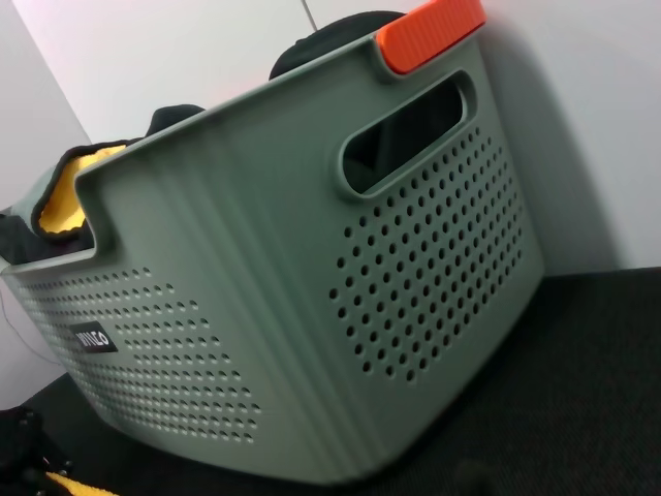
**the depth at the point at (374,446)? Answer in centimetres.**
31.3 centimetres

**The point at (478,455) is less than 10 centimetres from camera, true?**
no

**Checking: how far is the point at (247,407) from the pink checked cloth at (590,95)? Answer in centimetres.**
pink checked cloth not visible

